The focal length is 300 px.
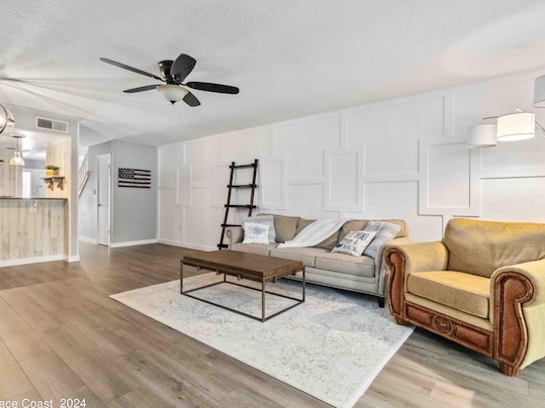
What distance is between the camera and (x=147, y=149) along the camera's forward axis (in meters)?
7.31

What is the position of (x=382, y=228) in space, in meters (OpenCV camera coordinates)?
(1.32, 0.30, 3.61)

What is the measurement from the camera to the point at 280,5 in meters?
2.13

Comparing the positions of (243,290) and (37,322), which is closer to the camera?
(37,322)

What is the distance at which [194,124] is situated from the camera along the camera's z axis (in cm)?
532

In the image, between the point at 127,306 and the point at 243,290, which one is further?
the point at 243,290

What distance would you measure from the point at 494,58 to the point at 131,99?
13.7 ft

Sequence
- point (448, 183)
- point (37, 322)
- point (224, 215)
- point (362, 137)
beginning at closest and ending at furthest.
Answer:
point (37, 322)
point (448, 183)
point (362, 137)
point (224, 215)

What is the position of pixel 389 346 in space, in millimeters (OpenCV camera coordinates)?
(881, 1079, 2259)

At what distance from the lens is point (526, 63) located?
3.00 m

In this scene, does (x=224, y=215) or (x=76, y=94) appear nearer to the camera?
(x=76, y=94)

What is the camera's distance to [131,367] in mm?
1934

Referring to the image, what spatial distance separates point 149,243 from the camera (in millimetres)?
7212

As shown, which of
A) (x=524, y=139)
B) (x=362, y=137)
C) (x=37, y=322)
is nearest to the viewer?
(x=37, y=322)

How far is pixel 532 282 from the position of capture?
5.94 feet

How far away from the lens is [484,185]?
341 centimetres

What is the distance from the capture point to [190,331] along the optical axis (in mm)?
2462

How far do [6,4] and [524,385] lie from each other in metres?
4.21

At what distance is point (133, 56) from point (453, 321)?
139 inches

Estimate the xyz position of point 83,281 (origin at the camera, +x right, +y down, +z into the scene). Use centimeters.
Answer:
(-253, 103, 393)

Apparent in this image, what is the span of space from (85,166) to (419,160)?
7809mm

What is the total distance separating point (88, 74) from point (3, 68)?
31.4 inches

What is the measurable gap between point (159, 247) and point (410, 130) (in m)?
5.47
